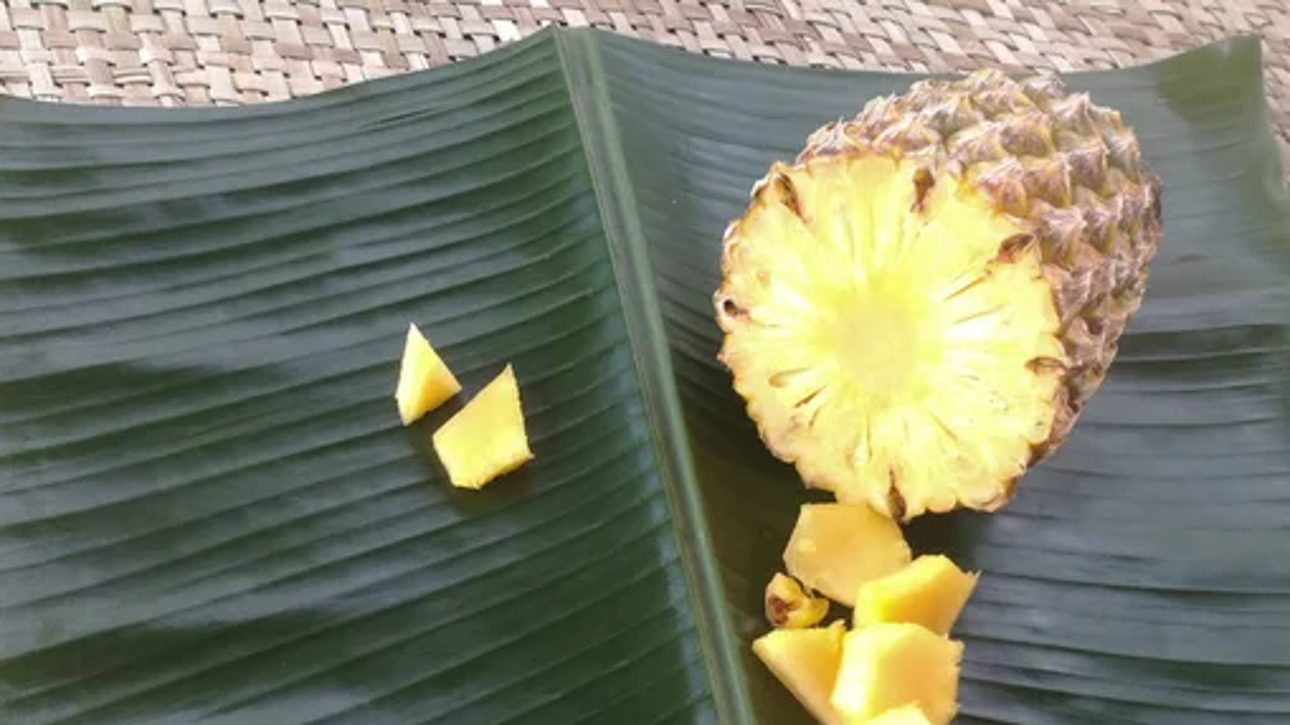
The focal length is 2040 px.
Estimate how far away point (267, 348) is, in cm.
58.8
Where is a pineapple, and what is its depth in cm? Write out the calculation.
Pixel: (938, 290)
Endpoints: (781, 457), (1106, 112)
Size in the image = √((1106 - 781)² + (457 - 112)²) = 474 px
Actual size ≈ 13.3 cm
Distance from the camera = focal length · actual size / size in the image = 2040 · 13.3 / 474 = 57.2 cm
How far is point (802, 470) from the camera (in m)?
0.593
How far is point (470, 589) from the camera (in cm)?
55.4
